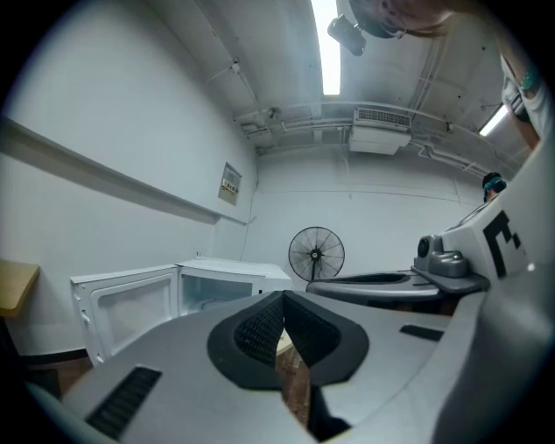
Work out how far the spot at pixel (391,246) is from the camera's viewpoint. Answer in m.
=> Roughly 1.66 meters.
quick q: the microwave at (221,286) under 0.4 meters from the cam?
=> No
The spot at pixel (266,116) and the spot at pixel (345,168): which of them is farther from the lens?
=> That's the spot at pixel (345,168).
